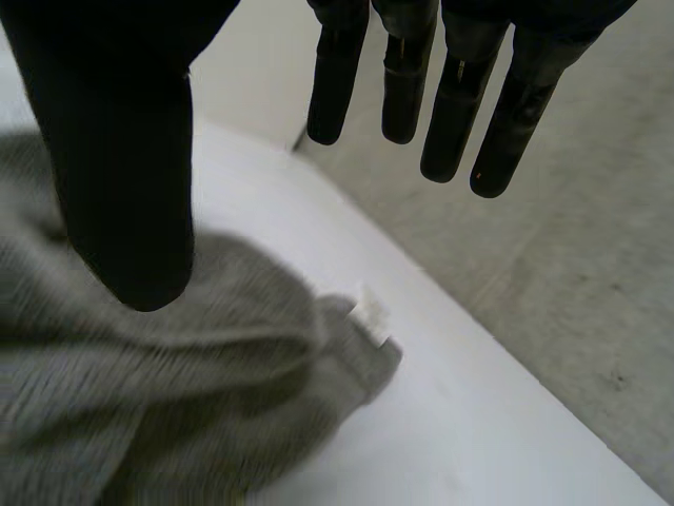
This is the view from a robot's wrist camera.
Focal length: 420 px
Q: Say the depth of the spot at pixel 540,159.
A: 62.4 centimeters
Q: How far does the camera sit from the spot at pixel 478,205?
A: 68.5 centimeters
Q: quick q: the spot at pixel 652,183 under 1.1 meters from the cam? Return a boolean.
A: true
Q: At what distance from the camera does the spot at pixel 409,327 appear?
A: 51.1 centimeters
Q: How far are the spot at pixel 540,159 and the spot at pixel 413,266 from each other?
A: 26.4 centimeters
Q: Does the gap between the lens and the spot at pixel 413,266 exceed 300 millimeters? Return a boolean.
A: true
